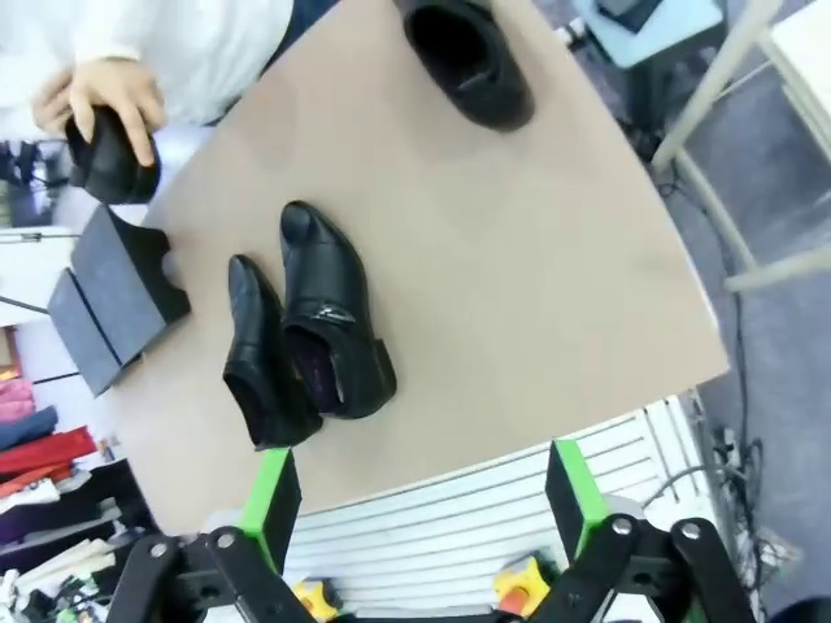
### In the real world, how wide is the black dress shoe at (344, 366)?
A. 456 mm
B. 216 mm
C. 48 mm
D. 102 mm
D

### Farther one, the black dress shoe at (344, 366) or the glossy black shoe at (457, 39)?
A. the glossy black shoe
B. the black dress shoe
B

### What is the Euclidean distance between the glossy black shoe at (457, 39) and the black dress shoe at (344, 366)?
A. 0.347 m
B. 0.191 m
A

